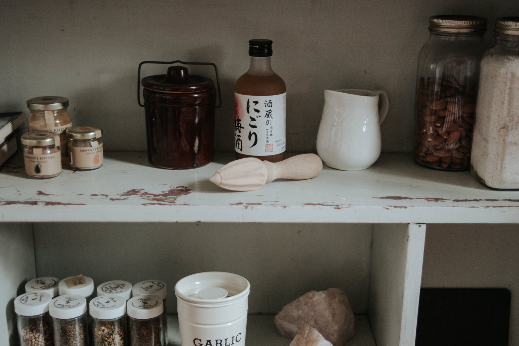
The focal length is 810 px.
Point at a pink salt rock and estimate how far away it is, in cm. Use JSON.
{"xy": [319, 316], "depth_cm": 120.9}
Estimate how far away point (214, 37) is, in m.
1.162
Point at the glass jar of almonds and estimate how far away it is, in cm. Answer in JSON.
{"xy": [448, 91], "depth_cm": 109.7}
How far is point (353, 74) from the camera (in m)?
1.187
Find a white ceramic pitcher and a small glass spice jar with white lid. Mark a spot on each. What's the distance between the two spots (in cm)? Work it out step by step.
White ceramic pitcher: pixel (351, 128), depth ≈ 111.1 cm
Small glass spice jar with white lid: pixel (69, 331), depth ≈ 113.1 cm
Offset in the image plane ≈ 48.3 cm
Depth offset = 113.1 − 111.1 = 2.0 cm
Straight-line distance = √(offset in the image plane² + depth offset²) = √(48.3² + 2.0²) = 48.3 cm
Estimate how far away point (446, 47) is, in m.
1.101
